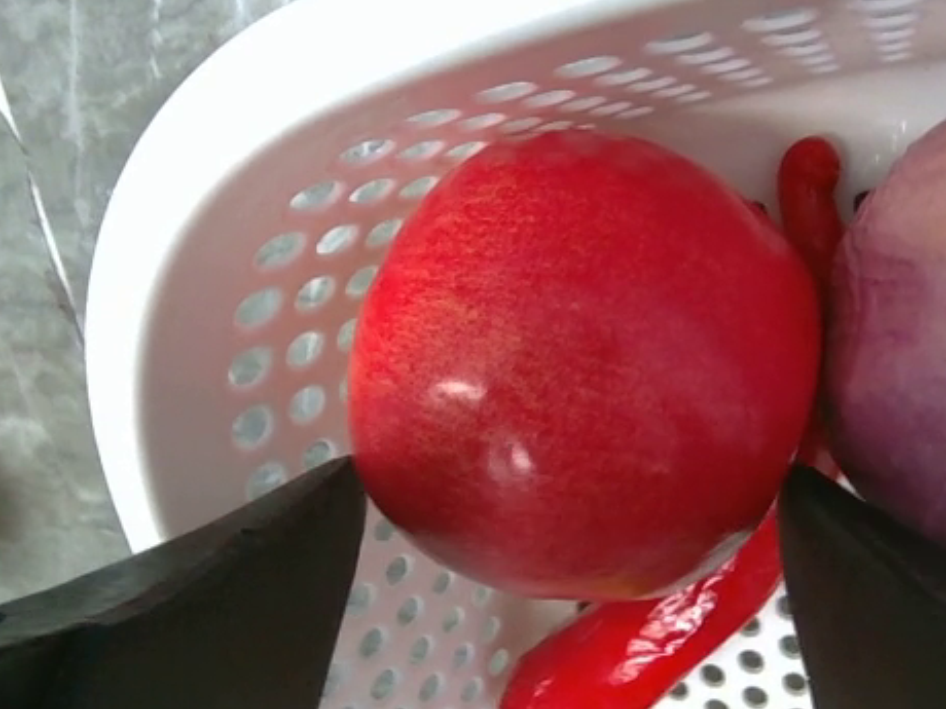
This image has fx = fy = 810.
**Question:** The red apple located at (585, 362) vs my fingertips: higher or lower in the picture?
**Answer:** The red apple located at (585, 362) is higher in the picture.

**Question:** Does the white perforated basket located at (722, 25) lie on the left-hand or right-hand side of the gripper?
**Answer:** I'd say right.

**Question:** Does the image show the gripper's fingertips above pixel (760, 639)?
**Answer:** Yes.

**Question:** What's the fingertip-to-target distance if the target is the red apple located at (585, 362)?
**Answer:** Something like 4.7 centimetres.

